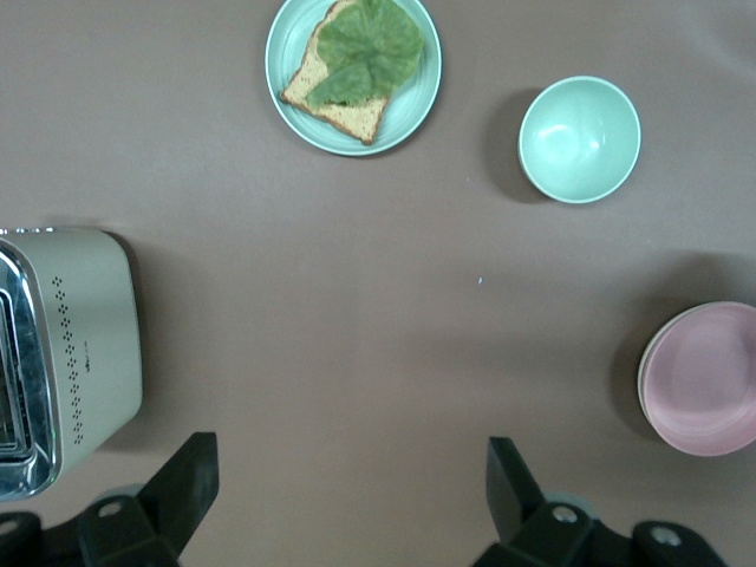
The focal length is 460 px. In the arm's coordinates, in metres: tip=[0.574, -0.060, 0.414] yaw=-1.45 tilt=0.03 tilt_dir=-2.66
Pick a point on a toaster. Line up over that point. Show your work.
Toaster: at (69, 327)
Where the gripper would land: (370, 299)
Error right in the image ≈ -0.288 m
Error up in the image ≈ -0.002 m
Image right, in the arm's axes = (cos(yaw), sin(yaw)) = (cos(-1.45), sin(-1.45)) = (0.121, -0.993)
Image up, in the arm's axes = (-sin(yaw), cos(yaw)) = (0.993, 0.121)
Move = error right * image right + error up * image up = -0.288 * (0.121, -0.993) + (-0.002) * (0.993, 0.121) = (-0.037, 0.286) m
Goal = tip + move = (0.574, -0.060) + (-0.037, 0.286) = (0.537, 0.226) m
Length of the move = sqrt((-0.037)^2 + 0.286^2) = 0.288 m
Lined up before the move (within 0.02 m)? 0.288 >= 0.02, so no
